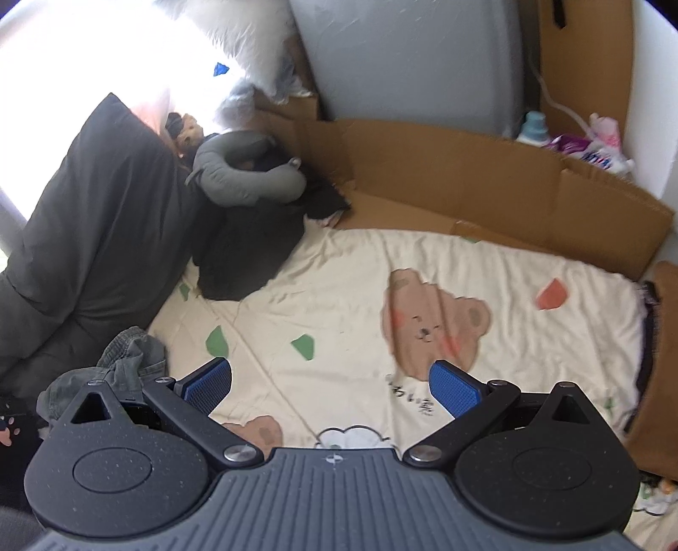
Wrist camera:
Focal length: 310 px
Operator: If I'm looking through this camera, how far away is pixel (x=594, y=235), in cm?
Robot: Estimated at 42.8 centimetres.
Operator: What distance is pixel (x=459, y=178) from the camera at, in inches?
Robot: 23.1 inches.
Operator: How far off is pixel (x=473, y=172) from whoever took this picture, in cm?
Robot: Its depth is about 55.5 centimetres.
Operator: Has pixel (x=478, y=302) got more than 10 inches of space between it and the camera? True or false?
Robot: True
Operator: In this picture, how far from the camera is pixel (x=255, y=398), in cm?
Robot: 51.1 centimetres or so.
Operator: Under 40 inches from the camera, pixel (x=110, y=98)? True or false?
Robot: True
